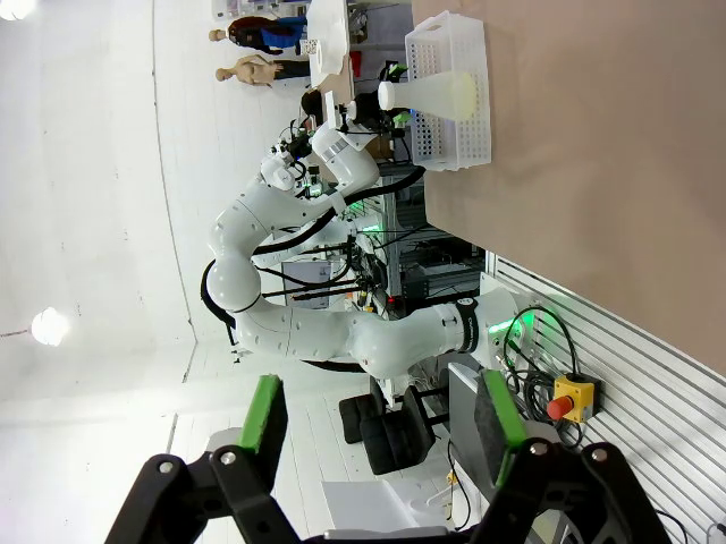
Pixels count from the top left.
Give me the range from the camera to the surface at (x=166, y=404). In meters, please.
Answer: It's 3.11 meters away.
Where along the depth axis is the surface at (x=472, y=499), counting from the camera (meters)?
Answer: Estimated at 1.12 meters.
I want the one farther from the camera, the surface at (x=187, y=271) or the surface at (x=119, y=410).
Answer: The farther one is the surface at (x=187, y=271).
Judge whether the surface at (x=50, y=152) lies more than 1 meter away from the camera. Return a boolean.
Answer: True
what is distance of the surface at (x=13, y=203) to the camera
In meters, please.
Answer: The surface at (x=13, y=203) sits about 2.94 meters away.
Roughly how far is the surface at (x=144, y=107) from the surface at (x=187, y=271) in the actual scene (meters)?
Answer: Roughly 1.61 meters in a straight line.
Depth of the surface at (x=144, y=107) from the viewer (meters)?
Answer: Roughly 3.12 meters from the viewpoint.
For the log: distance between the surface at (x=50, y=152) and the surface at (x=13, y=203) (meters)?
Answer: About 0.68 meters apart.
